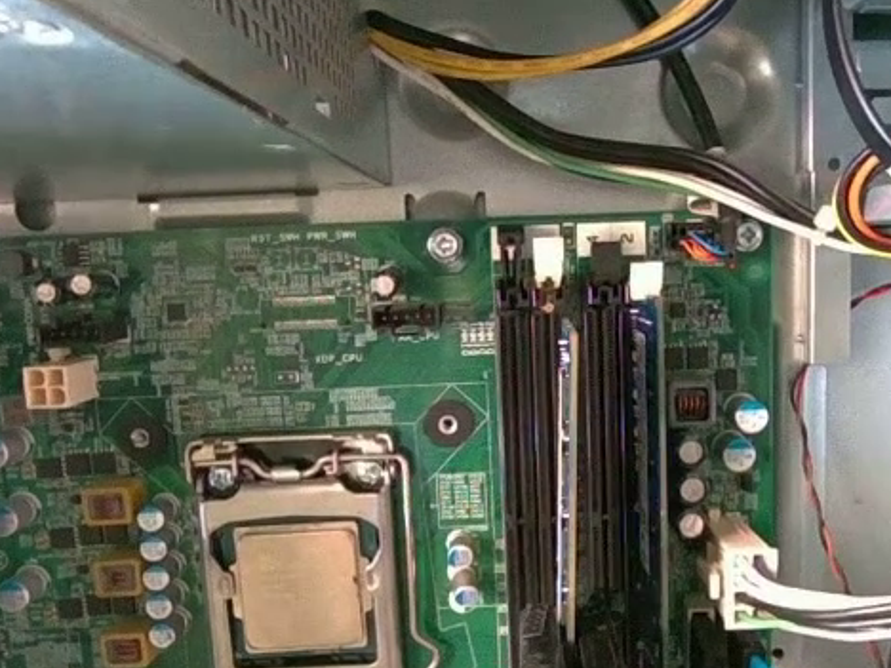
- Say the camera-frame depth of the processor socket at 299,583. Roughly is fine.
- Approximately 18 cm.
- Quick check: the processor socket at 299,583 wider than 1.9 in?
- Nope.
